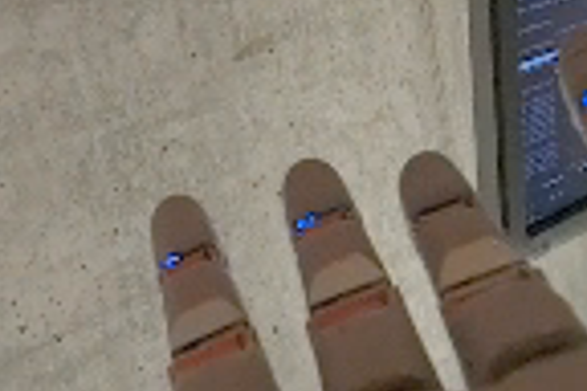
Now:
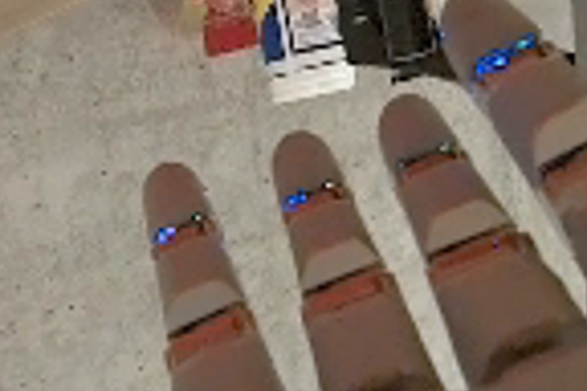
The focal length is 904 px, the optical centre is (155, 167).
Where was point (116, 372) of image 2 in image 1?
[48, 247]
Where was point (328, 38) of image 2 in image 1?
out of view
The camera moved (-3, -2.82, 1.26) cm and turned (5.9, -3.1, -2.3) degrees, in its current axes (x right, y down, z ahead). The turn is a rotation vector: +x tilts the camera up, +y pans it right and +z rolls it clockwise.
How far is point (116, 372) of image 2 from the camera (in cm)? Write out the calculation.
In image 1: (48, 247)
Lens distortion: small, but non-square pixels can throw off triangulation
Depth ≈ 113.8 cm
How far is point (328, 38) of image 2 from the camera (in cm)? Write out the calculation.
In image 1: out of view, so can't triangulate
Depth ≈ 108.3 cm
